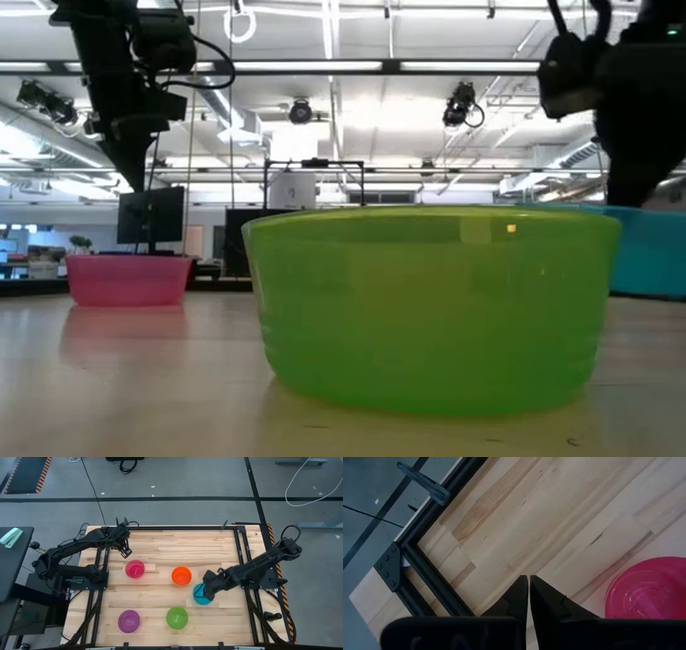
- I want to know how far the pink bowl located at (x=648, y=590) is from the camera. Report lengths in cm. Tell me briefly.
- 21.4 cm.
- How far off is the point at (x=344, y=558) from whoever took this picture? Report lengths in cm. Answer in a sentence.
- I'd say 146.1 cm.
- How far is the pink bowl located at (x=648, y=590) away from the point at (x=427, y=543)? Report lengths in cm. Tell me briefly.
- Estimated: 33.5 cm.
